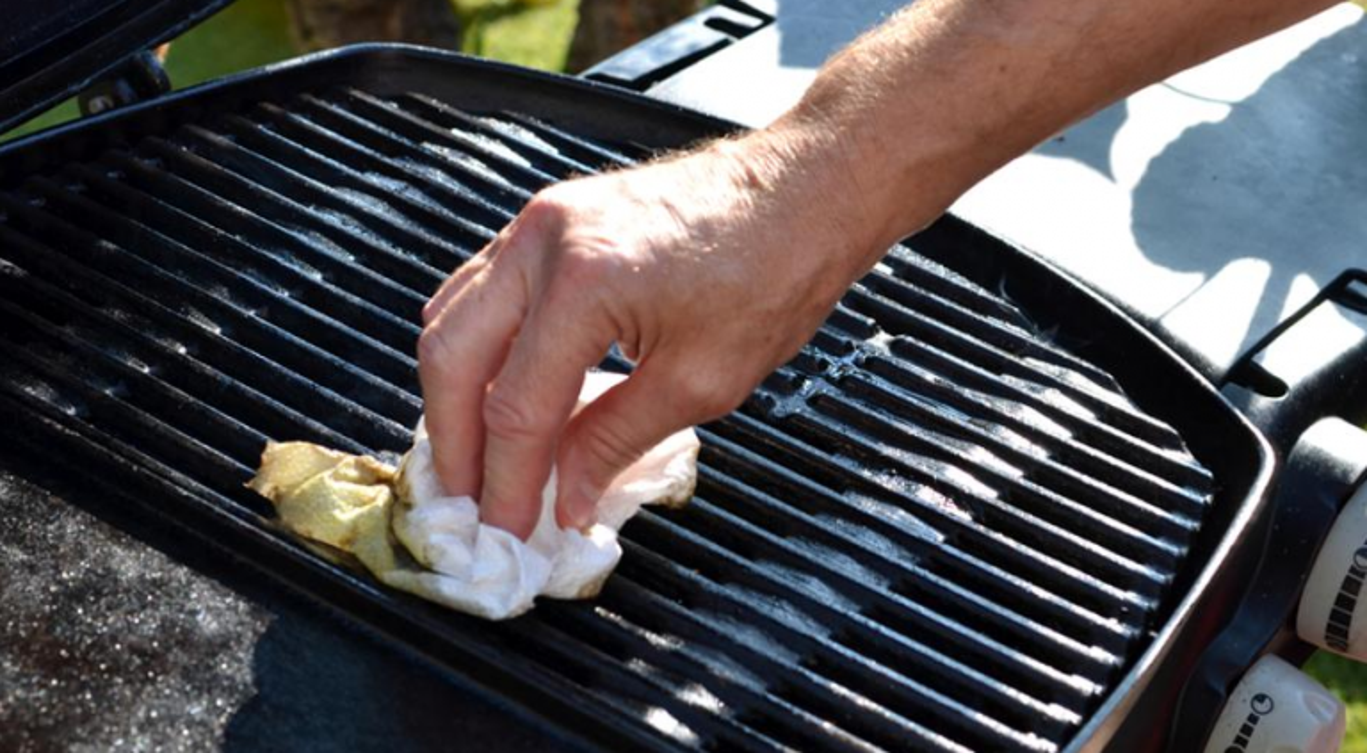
<question>what length is the crumpled paper towel seen at (454, 529)
Measure in metres. Number only.</question>
<answer>0.155</answer>
<question>What distance separates the crumpled paper towel seen at (454, 529) from the camera in metres? Number only.</question>
<answer>0.867</answer>
